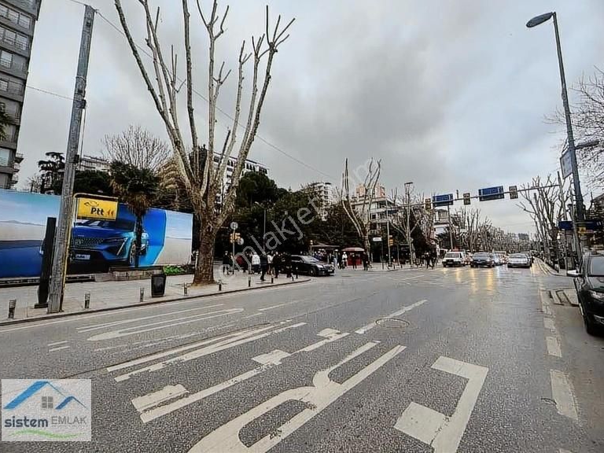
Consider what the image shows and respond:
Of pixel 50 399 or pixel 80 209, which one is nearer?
pixel 50 399

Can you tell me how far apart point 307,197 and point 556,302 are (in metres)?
29.5

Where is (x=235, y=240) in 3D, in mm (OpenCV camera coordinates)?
(-5100, 1046, 22184)

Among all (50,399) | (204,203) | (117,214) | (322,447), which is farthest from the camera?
(117,214)

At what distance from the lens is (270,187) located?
137ft

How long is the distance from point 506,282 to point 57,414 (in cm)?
1866

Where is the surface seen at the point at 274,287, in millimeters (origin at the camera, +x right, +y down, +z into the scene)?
(-1420, 3094, 14686)

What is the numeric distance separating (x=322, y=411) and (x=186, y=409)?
1.41m

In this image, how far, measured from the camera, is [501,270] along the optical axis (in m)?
26.6

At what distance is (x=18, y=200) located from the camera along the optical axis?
14.9m

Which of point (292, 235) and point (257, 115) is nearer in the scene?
point (257, 115)

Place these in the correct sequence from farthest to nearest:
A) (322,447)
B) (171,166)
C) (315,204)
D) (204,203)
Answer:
1. (315,204)
2. (171,166)
3. (204,203)
4. (322,447)

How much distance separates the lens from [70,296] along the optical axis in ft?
36.6

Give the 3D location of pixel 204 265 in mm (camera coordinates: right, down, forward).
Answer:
(-4930, 1969, 14683)

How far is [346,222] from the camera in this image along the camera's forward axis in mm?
48253

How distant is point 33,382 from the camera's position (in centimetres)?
367

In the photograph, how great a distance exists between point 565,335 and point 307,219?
1223 inches

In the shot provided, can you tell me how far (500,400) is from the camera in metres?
3.19

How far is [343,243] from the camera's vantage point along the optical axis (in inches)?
1845

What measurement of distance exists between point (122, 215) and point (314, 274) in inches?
544

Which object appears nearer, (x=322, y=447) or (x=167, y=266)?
(x=322, y=447)

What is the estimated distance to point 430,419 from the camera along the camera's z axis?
9.24ft

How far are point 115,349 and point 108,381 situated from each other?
1.45m
